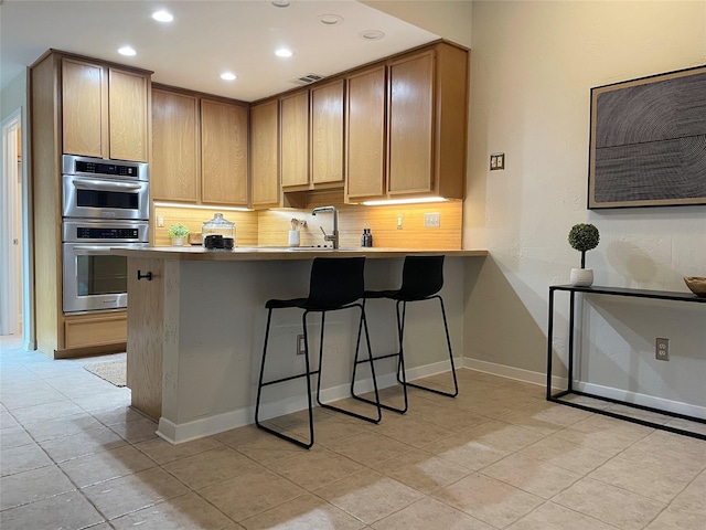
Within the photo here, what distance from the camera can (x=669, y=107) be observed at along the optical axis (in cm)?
299

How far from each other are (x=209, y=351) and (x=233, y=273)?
418 mm

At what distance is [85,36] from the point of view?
3.82m

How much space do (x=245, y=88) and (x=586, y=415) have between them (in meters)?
4.14

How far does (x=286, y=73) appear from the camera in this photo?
4648 mm

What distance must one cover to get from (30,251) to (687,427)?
5.17 metres

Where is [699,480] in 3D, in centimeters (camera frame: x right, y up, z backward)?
(148, -92, -222)

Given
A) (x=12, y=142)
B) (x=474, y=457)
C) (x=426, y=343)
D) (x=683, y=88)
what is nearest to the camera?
(x=474, y=457)

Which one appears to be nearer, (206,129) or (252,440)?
(252,440)

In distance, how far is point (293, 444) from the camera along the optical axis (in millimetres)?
2537

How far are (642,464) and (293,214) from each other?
165 inches

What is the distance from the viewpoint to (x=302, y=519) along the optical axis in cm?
187

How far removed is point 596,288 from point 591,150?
890mm

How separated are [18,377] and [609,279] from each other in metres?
4.09

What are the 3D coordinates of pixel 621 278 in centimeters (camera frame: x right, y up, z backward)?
(168, -9, -326)

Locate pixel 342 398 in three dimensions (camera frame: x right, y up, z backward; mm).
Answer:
(-66, -837, -3289)

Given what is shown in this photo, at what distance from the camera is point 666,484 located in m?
2.19

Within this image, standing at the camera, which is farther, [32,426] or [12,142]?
[12,142]

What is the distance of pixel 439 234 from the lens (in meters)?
4.32

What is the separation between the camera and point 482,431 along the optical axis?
2.78 metres

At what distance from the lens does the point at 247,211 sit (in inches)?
242

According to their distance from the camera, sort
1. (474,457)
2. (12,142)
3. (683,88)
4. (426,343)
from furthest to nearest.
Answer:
(12,142) → (426,343) → (683,88) → (474,457)

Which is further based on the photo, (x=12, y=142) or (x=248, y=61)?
(x=12, y=142)
